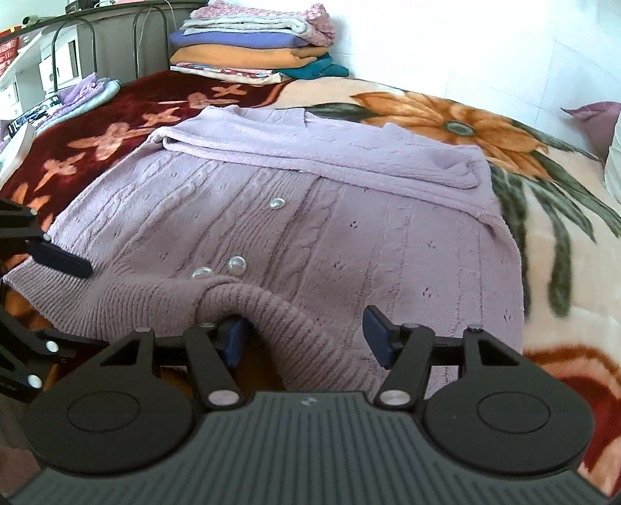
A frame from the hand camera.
Checking the surface at column 472, row 358 against the surface at column 366, row 359, the one with less depth is the surface at column 472, row 358.
Of the surface at column 485, row 267 and the surface at column 515, row 133, nearest the camera position is the surface at column 485, row 267.
From the viewpoint of this photo, the surface at column 301, row 412 is 5.2 cm away.
In this image, the depth of the surface at column 296, row 71 is roughly 68.1 cm.
